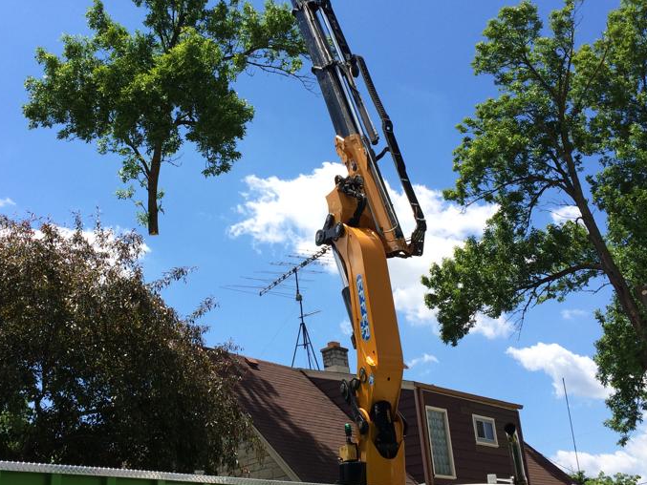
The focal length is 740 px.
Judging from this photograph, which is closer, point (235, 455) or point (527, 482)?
point (527, 482)

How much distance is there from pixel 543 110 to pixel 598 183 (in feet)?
8.81

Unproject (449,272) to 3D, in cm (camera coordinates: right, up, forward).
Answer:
(385, -91, 2307)

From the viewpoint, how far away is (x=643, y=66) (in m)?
22.1

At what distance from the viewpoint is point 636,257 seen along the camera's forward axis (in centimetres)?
2170

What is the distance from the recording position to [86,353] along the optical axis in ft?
36.2

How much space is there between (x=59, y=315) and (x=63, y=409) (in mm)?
1633

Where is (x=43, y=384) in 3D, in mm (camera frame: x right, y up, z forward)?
(-4229, -2141, 11098)

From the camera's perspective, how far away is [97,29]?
61.9 feet

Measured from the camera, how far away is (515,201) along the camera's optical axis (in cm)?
2272

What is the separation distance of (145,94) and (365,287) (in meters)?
9.55

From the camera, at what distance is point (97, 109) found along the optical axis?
59.0 feet

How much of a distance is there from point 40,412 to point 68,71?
31.4 feet

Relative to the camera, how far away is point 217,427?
1230 cm

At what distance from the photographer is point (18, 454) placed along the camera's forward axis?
10.8 meters

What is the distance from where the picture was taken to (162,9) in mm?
19304

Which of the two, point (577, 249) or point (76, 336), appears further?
point (577, 249)

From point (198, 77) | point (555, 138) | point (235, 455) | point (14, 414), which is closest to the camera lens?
point (14, 414)

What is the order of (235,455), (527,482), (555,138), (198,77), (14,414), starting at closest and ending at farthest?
(527,482)
(14,414)
(235,455)
(198,77)
(555,138)

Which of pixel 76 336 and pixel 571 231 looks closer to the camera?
pixel 76 336

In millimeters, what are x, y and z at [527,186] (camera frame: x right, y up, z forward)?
(6139, 1705, 22729)

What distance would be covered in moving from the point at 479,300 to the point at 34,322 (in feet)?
49.0

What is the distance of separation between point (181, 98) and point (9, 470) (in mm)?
14101
